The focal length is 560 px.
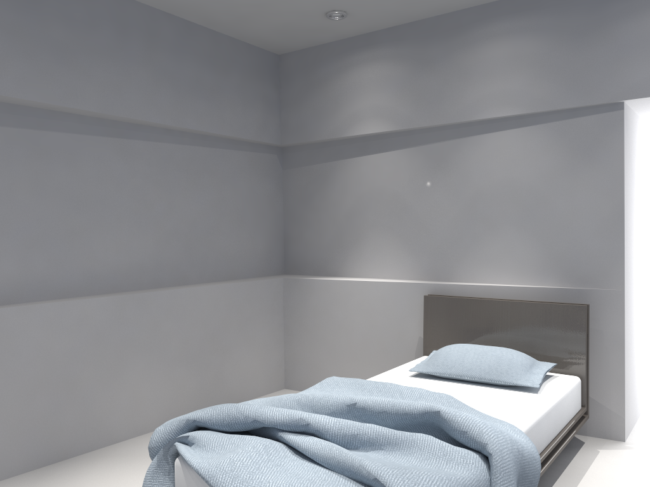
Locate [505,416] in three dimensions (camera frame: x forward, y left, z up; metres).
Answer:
(2.54, -0.81, -0.78)

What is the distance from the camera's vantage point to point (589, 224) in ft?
11.2

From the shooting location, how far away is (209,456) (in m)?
2.01

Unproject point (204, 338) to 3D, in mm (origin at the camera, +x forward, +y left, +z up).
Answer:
(3935, 841, -663)

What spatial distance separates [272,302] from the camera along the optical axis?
4441 mm

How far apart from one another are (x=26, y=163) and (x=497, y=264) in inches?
116

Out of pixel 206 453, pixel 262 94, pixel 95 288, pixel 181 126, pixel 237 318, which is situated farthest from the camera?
pixel 262 94

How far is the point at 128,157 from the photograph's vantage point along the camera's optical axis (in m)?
3.66

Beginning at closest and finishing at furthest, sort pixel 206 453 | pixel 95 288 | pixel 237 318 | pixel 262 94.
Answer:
pixel 206 453 < pixel 95 288 < pixel 237 318 < pixel 262 94

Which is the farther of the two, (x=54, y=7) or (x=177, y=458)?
(x=54, y=7)

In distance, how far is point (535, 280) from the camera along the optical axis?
11.8 feet

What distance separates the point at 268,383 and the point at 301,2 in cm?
279

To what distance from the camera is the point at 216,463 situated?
1914 millimetres

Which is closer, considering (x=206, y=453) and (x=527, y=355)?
(x=206, y=453)

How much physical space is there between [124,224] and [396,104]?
2071mm

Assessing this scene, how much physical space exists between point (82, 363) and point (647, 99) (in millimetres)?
3599

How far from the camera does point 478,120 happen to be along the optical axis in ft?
12.4

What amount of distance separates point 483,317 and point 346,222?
138 centimetres

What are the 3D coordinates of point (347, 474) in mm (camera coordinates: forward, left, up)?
(1872, -75, -769)

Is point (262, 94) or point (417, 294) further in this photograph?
point (262, 94)

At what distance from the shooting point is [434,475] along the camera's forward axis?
178 cm

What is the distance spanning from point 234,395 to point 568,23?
3.33 m

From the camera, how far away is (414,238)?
162 inches
